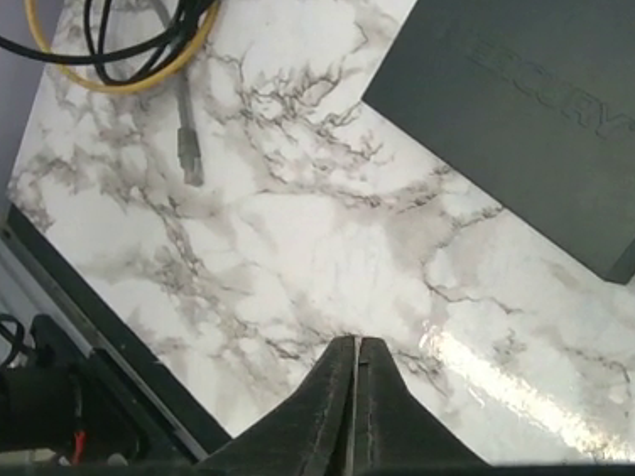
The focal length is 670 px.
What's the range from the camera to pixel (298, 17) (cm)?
42.1 cm from the camera.
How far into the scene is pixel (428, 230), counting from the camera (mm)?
About 329 mm.
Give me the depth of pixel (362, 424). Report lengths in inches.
Roughly 3.7 in from the viewpoint.
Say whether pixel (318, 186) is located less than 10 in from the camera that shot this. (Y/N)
N.
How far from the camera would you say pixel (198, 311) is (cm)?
Close to 45.1 cm.
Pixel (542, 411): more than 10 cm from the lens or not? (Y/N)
Y.
